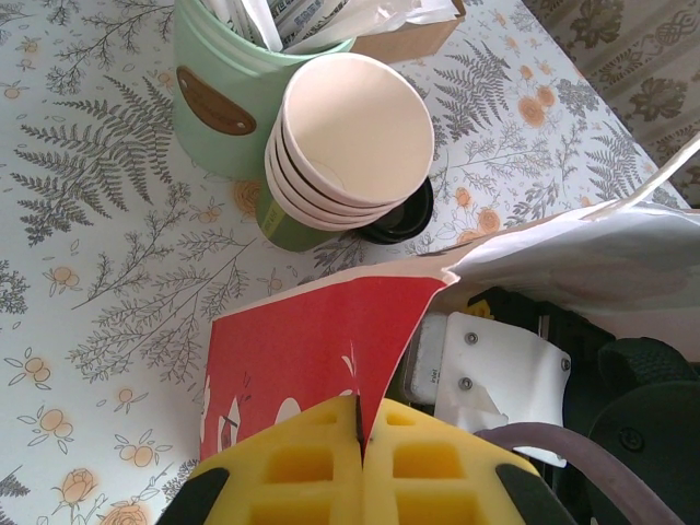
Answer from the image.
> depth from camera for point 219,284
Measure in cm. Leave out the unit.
33.2
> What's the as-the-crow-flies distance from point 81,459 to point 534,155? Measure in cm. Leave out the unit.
52.4
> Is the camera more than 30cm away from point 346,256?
Yes
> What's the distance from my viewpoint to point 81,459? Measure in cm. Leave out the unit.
27.2
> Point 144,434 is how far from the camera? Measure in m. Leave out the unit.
0.289
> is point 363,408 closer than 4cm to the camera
No
